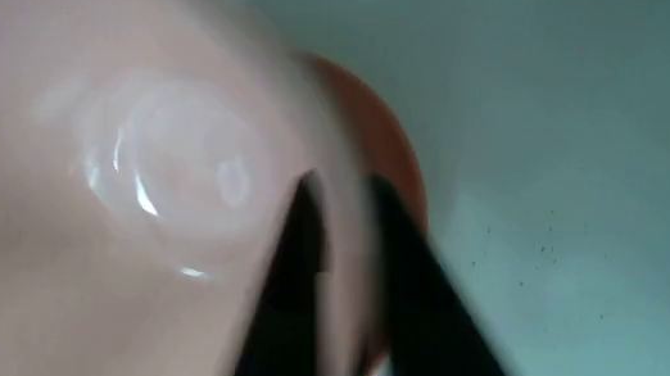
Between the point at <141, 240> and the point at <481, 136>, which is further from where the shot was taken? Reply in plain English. The point at <141, 240>.
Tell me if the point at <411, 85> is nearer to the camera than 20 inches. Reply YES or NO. YES.
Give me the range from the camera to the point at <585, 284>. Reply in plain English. It's 5.3 inches away.
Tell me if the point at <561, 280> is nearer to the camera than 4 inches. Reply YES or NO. NO.
